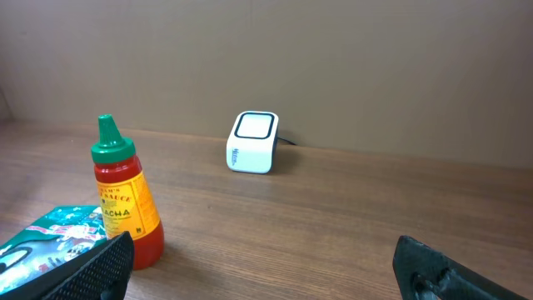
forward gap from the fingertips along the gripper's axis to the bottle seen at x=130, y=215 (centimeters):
16
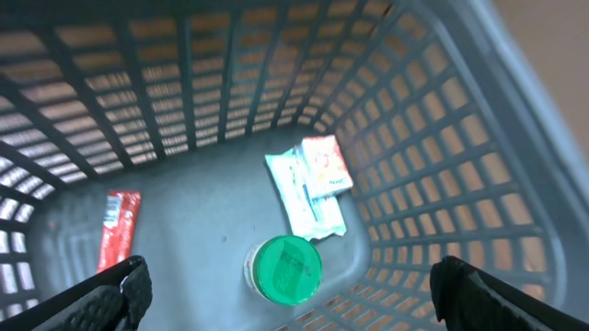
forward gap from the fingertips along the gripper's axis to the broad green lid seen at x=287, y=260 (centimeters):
15
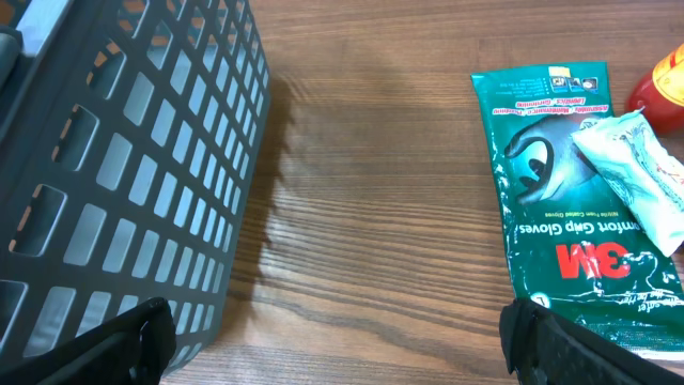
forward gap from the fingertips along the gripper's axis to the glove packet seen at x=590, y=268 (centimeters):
17
